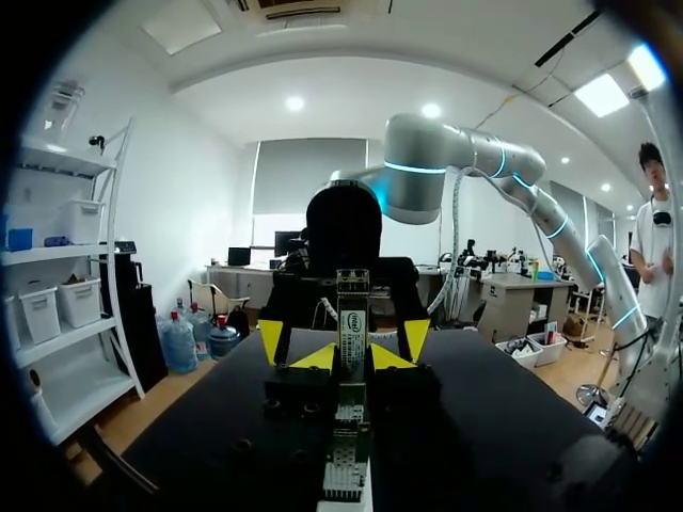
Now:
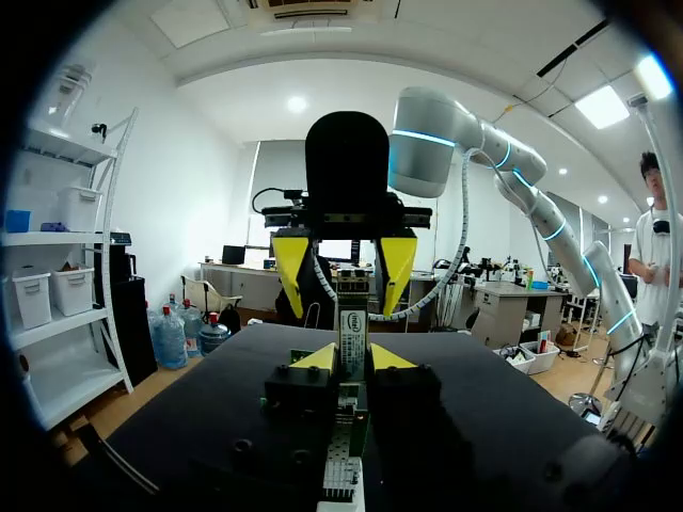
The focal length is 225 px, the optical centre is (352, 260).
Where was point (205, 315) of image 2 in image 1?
[213, 317]
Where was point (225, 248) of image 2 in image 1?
[230, 249]
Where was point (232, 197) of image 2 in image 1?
[234, 199]
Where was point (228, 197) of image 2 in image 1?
[231, 199]
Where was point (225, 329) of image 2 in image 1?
[234, 331]
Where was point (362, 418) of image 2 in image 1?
moved
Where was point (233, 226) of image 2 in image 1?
[237, 228]
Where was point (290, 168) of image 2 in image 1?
[291, 167]
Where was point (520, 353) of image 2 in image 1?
[527, 345]
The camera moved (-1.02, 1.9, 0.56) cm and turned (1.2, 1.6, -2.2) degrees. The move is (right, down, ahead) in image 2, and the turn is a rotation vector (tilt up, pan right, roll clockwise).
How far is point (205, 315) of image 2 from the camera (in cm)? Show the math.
Same point in image 1: (213, 317)
Lens distortion: too large to triangulate
Estimated depth ~ 164.8 cm
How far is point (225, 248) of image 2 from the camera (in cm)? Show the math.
Same point in image 1: (230, 249)
Lens distortion: too large to triangulate
Estimated depth ~ 243.2 cm
